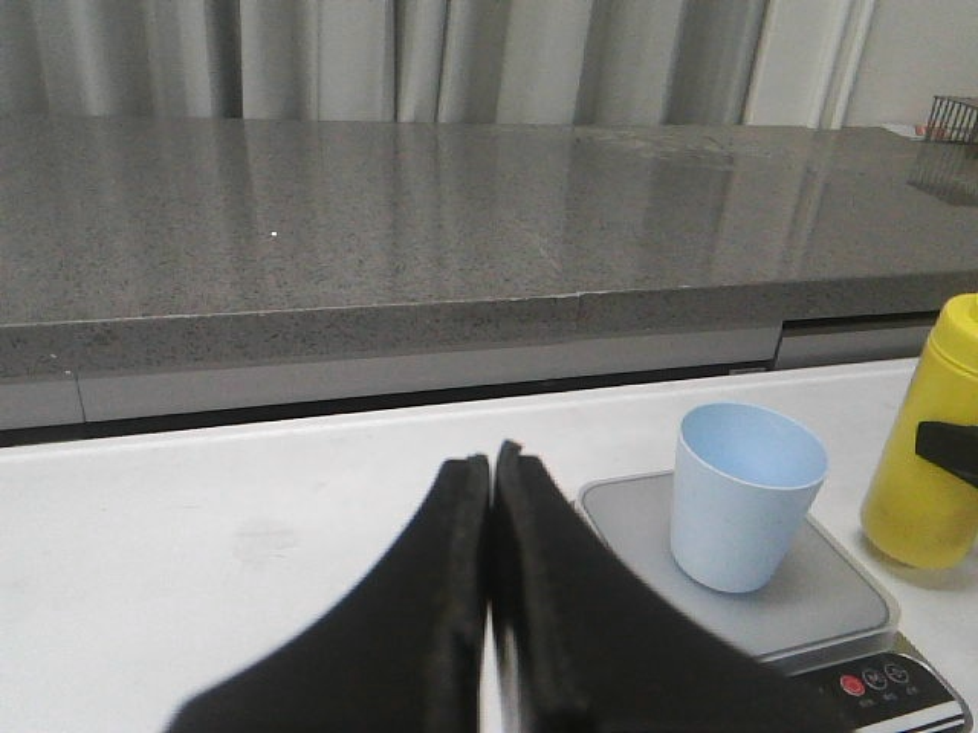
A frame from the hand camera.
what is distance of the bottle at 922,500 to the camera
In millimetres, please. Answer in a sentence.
From the viewpoint of this photo, the bottle at 922,500 is 438 mm away.
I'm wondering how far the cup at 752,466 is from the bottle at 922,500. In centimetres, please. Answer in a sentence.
The straight-line distance between the bottle at 922,500 and the cup at 752,466 is 11 cm.
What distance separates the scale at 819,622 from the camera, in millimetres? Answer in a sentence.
The scale at 819,622 appears at a camera distance of 392 mm.
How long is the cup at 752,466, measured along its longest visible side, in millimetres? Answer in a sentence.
The longest measurement of the cup at 752,466 is around 100 mm.
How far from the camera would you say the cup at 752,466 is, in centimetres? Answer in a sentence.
The camera is separated from the cup at 752,466 by 41 cm.
